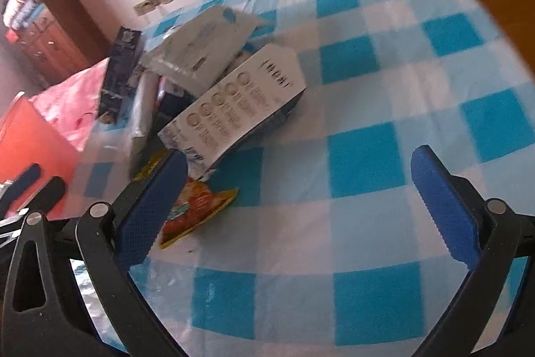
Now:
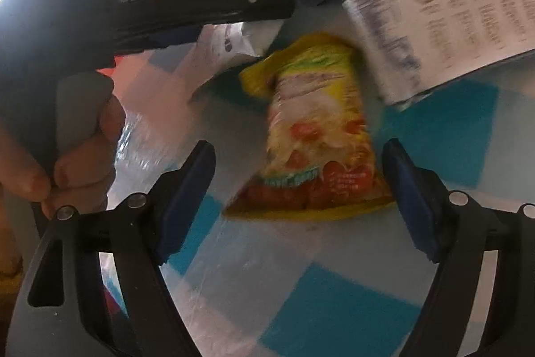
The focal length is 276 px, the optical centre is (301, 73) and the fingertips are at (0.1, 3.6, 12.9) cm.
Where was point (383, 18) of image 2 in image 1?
[178, 142]
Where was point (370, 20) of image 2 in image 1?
[173, 144]
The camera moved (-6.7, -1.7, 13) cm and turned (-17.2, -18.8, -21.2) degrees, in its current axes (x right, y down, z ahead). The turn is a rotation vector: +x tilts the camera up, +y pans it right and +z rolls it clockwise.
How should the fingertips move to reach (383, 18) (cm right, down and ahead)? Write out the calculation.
Same point in image 1: (178, 142)
Lens distortion: too large to triangulate
Depth by eye ≈ 11.0 cm
Right of the camera ≈ 3.4 cm
Down from the camera ≈ -2.3 cm
Offset = (right, down, depth) − fingertips = (3.4, -2.3, 11.0) − (0.1, 3.6, 12.9) = (3.3, -5.9, -1.9) cm
Would the fingertips close on that exact spot? no
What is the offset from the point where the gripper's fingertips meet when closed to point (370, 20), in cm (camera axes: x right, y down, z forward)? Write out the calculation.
Same point in image 1: (173, 144)
Lens distortion: too large to triangulate
Depth by eye ≈ 11.1 cm
Right of the camera = (x − centre x) × depth / focal length = (370 − 301) × 11.1 / 276 = 2.8 cm
Down from the camera = (y − centre y) × depth / focal length = (20 − 73) × 11.1 / 276 = -2.1 cm
Offset = (right, down, depth) − fingertips = (2.8, -2.1, 11.1) − (0.1, 3.6, 12.9) = (2.7, -5.7, -1.8) cm
Would the fingertips close on that exact spot? no
